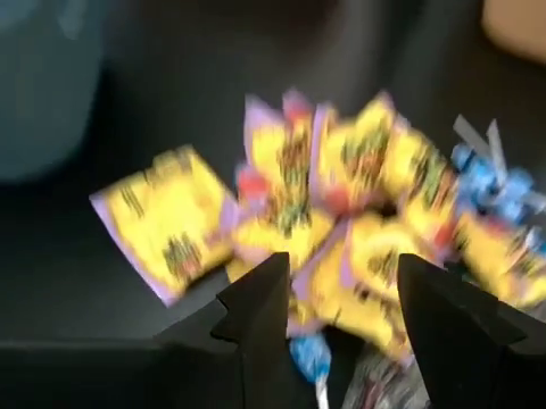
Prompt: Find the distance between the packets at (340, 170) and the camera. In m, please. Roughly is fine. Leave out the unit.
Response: 0.23

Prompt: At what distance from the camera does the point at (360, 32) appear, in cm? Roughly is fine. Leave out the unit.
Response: 36

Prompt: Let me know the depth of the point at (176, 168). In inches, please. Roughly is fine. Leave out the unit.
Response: 10

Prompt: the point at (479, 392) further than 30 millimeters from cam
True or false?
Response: true

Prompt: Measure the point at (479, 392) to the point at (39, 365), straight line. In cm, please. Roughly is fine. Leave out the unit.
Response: 7

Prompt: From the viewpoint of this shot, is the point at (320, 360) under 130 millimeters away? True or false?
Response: false

